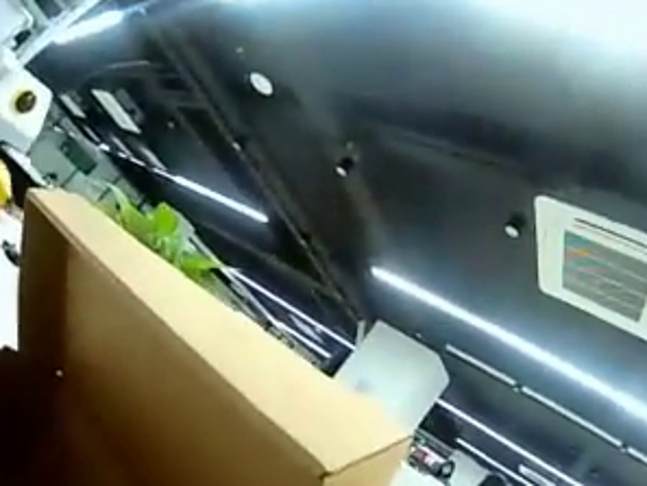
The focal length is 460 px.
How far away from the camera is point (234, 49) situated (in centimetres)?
333.0

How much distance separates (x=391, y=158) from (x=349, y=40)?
3.048 ft

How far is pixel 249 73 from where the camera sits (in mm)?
3459

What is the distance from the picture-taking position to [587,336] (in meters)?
2.96

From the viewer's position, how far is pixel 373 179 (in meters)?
3.51

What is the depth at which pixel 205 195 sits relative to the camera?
5792 mm

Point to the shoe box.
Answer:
(144, 399)

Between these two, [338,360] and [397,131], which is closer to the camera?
[397,131]

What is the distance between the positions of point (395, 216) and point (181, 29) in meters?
2.43

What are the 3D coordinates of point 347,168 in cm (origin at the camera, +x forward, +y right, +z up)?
(363.0, 19.3, 59.5)

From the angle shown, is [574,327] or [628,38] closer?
[628,38]

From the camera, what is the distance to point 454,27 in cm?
203.3

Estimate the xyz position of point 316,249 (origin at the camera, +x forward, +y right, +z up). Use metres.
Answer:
(5.087, -0.070, -0.072)

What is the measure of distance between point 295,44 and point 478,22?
1360mm

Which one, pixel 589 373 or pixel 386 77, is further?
pixel 589 373

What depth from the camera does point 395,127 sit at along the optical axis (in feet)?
9.52

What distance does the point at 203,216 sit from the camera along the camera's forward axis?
5.75 meters

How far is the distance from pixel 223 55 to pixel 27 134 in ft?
11.46
